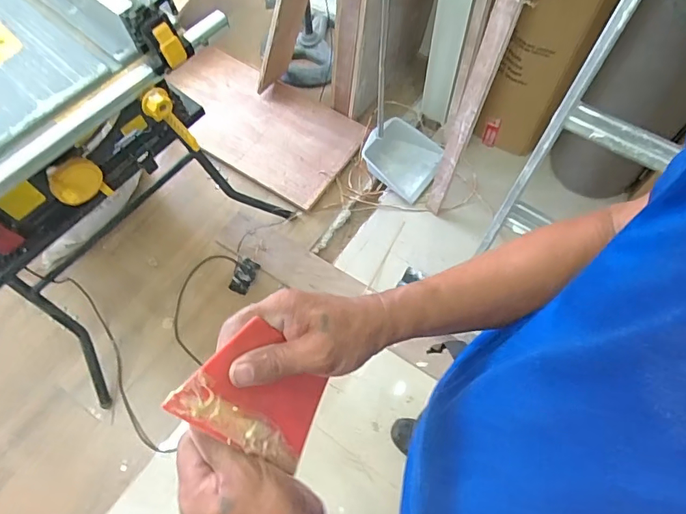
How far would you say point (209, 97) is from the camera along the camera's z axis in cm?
183.2

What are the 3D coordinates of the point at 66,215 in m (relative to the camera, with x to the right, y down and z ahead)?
(-0.592, -0.090, 0.992)

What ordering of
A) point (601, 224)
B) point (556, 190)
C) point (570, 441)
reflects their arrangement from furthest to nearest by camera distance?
point (556, 190) > point (601, 224) > point (570, 441)

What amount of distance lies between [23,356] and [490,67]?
62.17 inches

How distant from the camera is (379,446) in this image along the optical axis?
1.314 meters

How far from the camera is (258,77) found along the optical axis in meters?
1.784

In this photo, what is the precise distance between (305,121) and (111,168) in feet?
2.861

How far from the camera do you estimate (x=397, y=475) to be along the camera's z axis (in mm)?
1278

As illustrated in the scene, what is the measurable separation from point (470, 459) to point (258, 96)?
1.714 metres

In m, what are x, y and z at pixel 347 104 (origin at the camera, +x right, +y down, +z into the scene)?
(0.016, -0.573, 1.742)

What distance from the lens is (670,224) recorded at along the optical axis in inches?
9.81

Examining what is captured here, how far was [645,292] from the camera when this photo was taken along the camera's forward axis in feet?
0.750

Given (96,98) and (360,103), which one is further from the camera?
(360,103)

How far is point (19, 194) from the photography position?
0.931 m

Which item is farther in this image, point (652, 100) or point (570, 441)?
point (652, 100)

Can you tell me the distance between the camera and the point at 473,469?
0.975 ft

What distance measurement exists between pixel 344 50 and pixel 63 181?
0.981m

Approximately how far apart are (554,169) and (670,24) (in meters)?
0.556

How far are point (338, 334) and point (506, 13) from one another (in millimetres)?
919

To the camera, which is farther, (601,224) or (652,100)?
(652,100)

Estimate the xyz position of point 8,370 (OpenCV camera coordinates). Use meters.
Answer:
(-1.037, 0.352, 1.437)

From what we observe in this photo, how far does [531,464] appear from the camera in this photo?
252 millimetres

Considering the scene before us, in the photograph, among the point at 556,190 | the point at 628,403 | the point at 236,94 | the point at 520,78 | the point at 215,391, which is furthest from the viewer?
the point at 236,94
